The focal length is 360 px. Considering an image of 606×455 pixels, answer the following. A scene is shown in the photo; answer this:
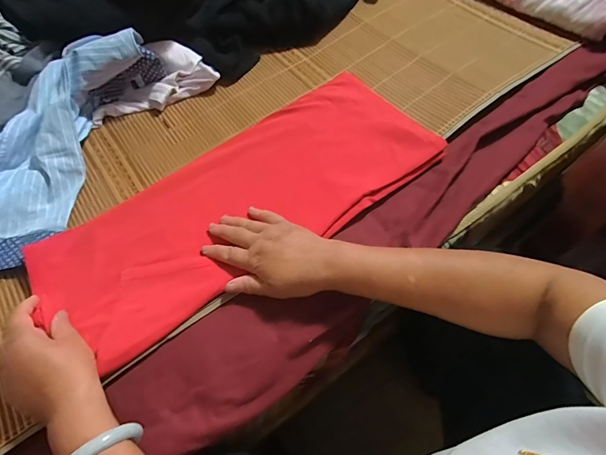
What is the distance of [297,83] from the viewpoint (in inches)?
24.79

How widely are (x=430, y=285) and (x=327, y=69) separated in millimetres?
445

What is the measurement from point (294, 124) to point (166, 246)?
0.856ft

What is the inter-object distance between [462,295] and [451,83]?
1.218 feet

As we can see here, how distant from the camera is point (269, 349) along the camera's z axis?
42.2cm

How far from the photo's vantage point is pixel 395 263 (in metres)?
0.39

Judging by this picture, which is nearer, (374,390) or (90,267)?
(90,267)

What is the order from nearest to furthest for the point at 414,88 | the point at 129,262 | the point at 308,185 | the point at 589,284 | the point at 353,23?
the point at 589,284 < the point at 129,262 < the point at 308,185 < the point at 414,88 < the point at 353,23

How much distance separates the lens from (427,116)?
0.55 meters

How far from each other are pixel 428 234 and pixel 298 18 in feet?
1.44

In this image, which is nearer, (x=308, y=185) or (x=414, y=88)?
(x=308, y=185)

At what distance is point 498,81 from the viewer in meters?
0.58

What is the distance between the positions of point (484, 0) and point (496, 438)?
73.2cm

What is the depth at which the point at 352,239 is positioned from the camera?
0.50m

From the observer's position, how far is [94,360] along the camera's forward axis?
0.38 meters

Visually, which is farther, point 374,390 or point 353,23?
point 374,390

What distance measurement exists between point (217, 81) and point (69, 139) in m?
0.25

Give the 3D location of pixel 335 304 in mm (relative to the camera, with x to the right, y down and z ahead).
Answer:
(41, 98, 465)

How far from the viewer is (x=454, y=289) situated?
1.178 ft

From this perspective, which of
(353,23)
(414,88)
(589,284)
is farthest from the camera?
(353,23)

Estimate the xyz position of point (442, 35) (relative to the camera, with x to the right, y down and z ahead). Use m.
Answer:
(0.245, -0.337, 0.640)

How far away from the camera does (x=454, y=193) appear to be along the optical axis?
19.61 inches

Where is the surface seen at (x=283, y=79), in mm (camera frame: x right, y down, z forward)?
(-34, -257, 635)
